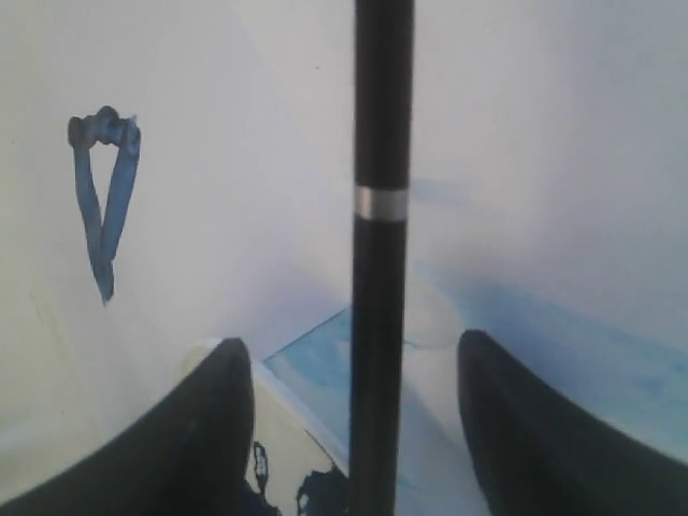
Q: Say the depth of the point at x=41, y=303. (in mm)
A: It's 413 mm away.
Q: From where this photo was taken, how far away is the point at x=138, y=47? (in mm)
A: Its depth is about 231 mm.
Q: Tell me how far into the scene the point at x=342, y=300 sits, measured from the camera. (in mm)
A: It's about 168 mm away.
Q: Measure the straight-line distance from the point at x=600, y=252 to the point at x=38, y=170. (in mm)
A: roughly 361 mm
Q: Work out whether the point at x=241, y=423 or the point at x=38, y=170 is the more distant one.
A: Probably the point at x=38, y=170.
